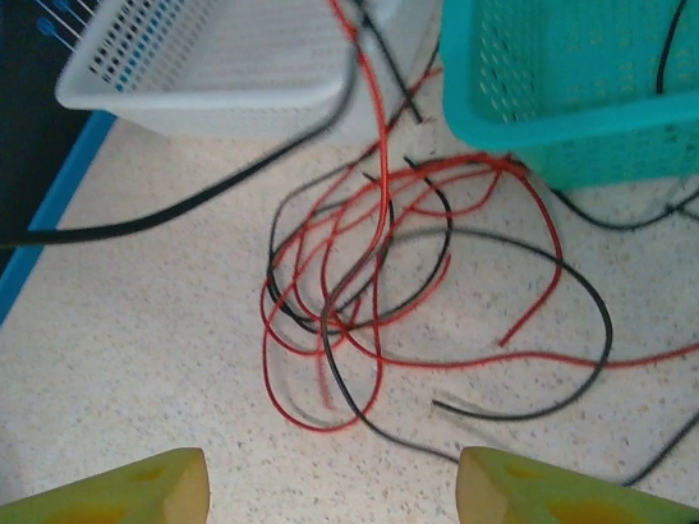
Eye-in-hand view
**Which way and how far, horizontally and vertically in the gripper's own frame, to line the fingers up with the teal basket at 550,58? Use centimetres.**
right 15 centimetres; up 6 centimetres

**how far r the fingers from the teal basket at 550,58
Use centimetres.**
35 centimetres

